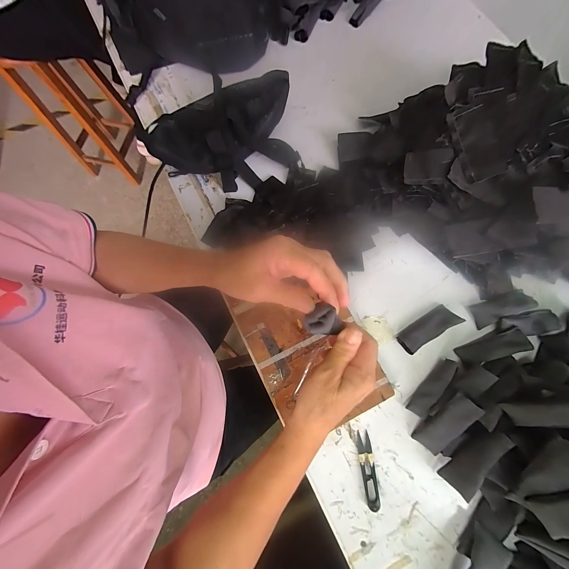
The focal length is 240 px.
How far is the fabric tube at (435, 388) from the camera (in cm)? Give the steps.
Endpoints: (452, 360), (413, 413)
Actual span ~ 10.4 cm
Apparent span = sqrt((452 - 413)**2 + (413 - 360)**2) = 66 px
Depth = focal length * actual span / apparent span = 240 * 10.4 / 66 = 37.8 cm
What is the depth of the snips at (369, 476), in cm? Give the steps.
Endpoints: (358, 430), (373, 512)
Actual span ~ 12.6 cm
Apparent span = sqrt((373 - 358)**2 + (512 - 430)**2) = 83 px
Depth = focal length * actual span / apparent span = 240 * 12.6 / 83 = 36.4 cm
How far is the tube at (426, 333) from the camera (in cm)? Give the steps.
Endpoints: (400, 345), (453, 312)
Actual span ~ 10.3 cm
Apparent span = sqrt((453 - 400)**2 + (345 - 312)**2) = 62 px
Depth = focal length * actual span / apparent span = 240 * 10.3 / 62 = 39.9 cm
